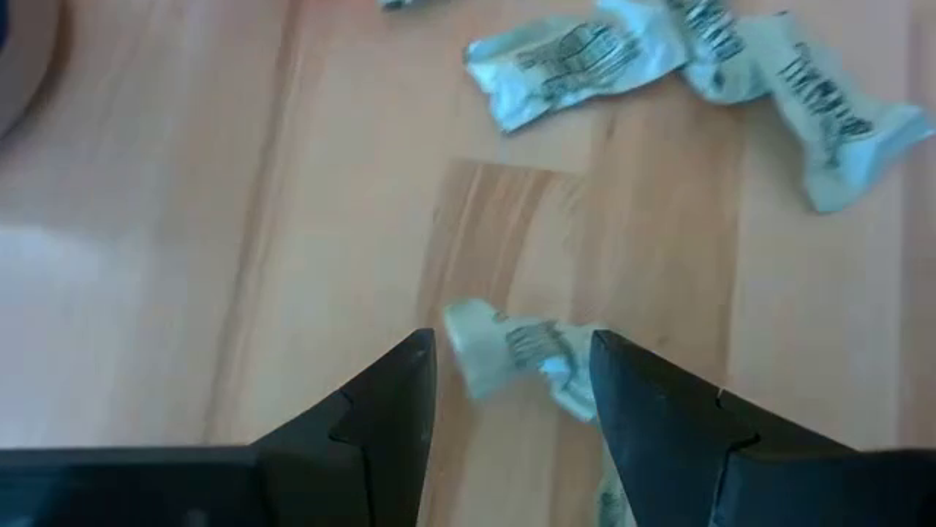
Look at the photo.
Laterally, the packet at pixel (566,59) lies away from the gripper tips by 1.8 centimeters right.
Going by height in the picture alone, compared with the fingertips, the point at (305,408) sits lower.
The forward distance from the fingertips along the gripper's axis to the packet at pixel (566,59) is 5.6 centimeters.
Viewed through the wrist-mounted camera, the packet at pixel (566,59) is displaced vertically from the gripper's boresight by 6.6 centimeters up.
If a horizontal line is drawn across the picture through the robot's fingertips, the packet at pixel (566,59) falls above it.
